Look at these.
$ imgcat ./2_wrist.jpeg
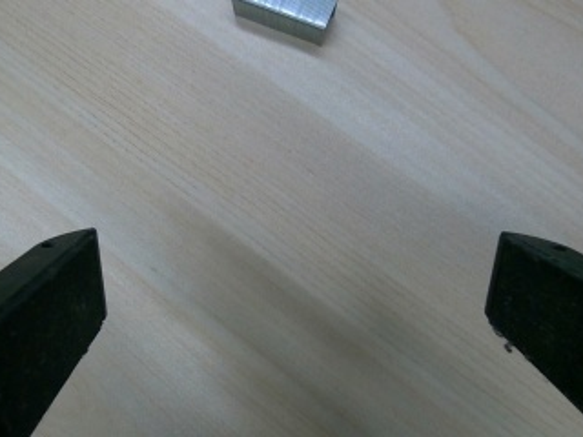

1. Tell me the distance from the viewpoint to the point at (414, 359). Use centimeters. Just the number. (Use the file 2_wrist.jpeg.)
12.7
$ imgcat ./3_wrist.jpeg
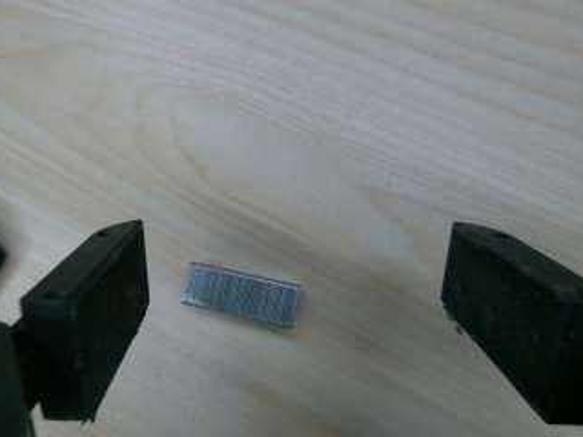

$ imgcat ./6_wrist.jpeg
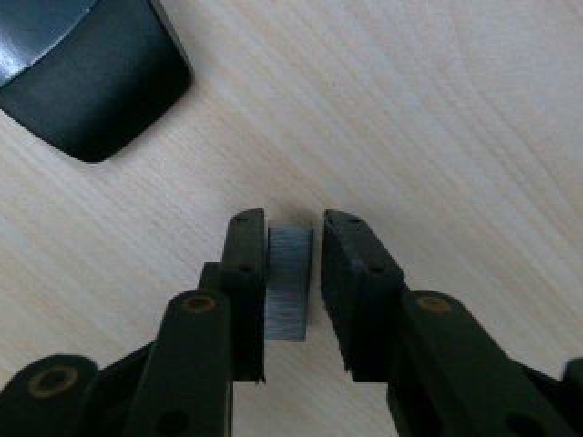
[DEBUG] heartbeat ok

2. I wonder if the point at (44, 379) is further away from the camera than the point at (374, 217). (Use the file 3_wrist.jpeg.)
No.
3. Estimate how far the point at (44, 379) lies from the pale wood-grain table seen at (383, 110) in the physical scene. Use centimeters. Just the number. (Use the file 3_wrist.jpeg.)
11.7
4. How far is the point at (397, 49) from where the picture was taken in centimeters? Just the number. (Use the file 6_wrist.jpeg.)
10.8
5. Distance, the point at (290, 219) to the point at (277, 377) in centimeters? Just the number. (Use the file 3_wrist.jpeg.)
5.0
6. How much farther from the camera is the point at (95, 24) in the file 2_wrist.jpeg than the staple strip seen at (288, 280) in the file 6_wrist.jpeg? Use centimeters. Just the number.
4.3
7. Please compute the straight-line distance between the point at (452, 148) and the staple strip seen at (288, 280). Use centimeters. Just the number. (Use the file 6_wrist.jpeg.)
6.0
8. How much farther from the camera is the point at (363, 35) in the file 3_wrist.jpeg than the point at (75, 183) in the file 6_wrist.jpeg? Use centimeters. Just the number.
2.2
